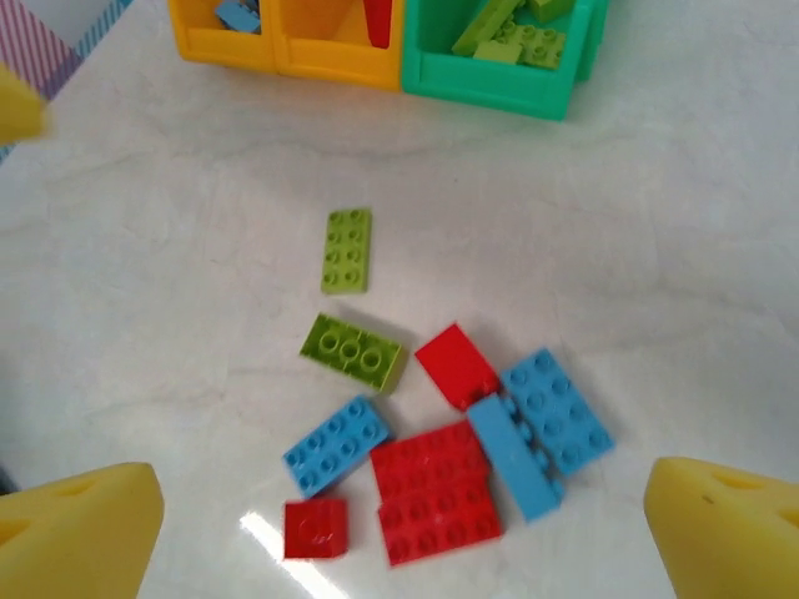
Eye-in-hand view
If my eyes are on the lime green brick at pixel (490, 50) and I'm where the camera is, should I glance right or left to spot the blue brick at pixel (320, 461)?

left

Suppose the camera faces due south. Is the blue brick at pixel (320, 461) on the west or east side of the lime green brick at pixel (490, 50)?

east

